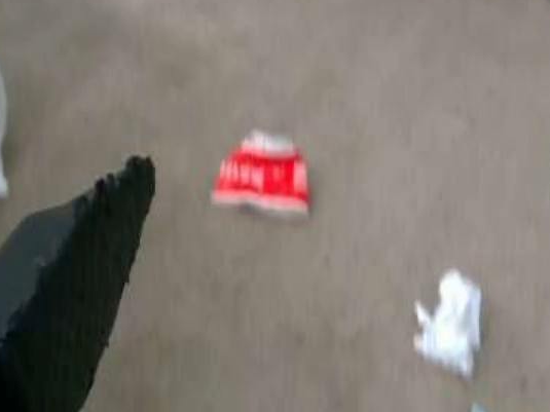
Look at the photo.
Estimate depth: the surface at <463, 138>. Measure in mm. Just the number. 1014
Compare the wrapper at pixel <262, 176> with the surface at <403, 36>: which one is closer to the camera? wrapper at pixel <262, 176>
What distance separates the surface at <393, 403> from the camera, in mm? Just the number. 648
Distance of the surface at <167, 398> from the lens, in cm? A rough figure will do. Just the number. 65
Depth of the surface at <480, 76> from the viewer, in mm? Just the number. 1171
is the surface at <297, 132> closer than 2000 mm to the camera Yes
